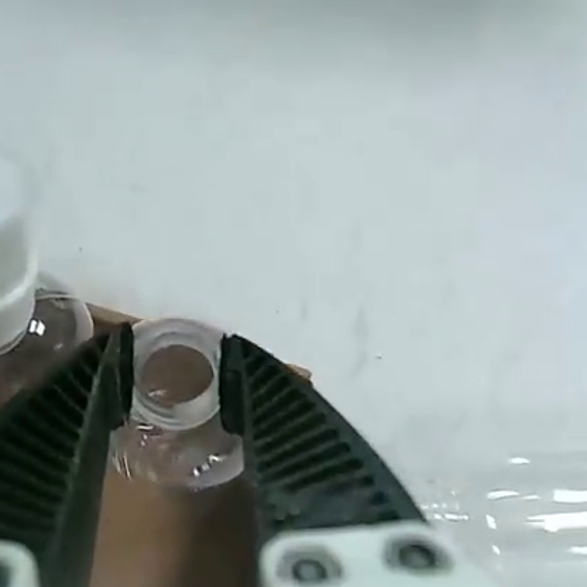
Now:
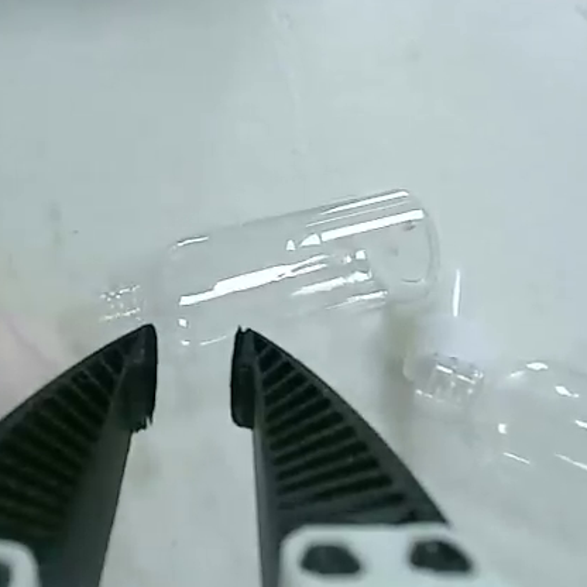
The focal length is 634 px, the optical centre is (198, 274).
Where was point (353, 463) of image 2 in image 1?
on the gripper
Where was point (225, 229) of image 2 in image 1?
[544, 393]
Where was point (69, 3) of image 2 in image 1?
[406, 36]
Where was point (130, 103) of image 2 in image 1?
[458, 194]
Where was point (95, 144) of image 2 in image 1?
[412, 244]
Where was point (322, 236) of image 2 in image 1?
out of view
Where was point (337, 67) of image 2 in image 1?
out of view
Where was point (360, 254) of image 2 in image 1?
out of view
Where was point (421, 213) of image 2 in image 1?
out of view
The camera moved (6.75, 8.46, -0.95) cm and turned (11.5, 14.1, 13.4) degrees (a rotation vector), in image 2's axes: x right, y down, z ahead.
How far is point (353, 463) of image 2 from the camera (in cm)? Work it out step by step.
Same point in image 1: it moves with the camera, so can't triangulate
Depth by eye ≈ 9.7 cm
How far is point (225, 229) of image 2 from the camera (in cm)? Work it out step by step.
Same point in image 1: (544, 393)
Lens distortion: small
Without the rotation = (544, 393) rotated by (-11.5, -14.1, -13.4) degrees = (404, 448)
Parallax in y = 448 - 229 = 219 px
Pixels from centre = 448 - 274 = 174 px
Depth = (focal length × move down - pixels from centre × move ahead) / parallax = (634 × 8.46 - 174 × (-0.95)) / 219 = (5363.64 - (-165.3)) / 219 = 5528.94 / 219 = 25.2 cm
